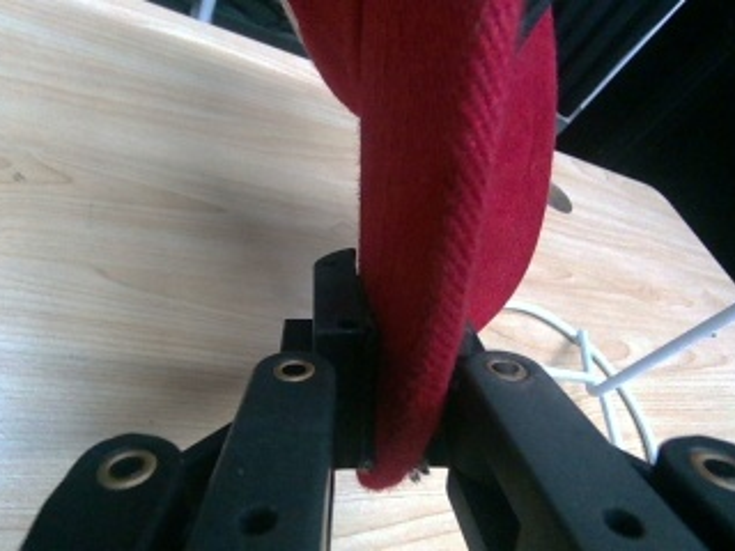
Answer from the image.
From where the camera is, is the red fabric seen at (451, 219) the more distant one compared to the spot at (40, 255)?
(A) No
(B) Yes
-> A
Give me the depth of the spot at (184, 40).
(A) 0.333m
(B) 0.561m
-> A
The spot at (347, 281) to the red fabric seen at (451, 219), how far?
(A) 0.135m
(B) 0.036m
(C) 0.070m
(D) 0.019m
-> B
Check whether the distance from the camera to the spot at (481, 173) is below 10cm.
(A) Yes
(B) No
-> A
